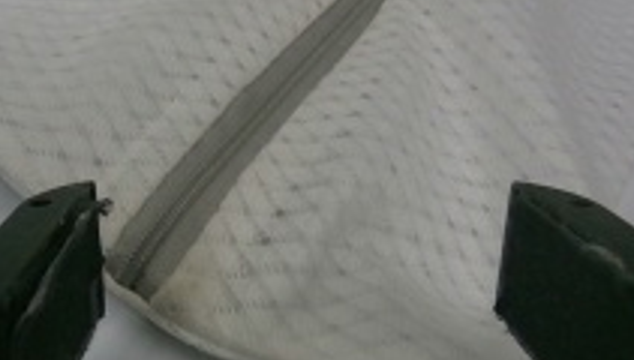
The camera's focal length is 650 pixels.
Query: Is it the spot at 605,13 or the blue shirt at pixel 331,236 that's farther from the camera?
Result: Not visible
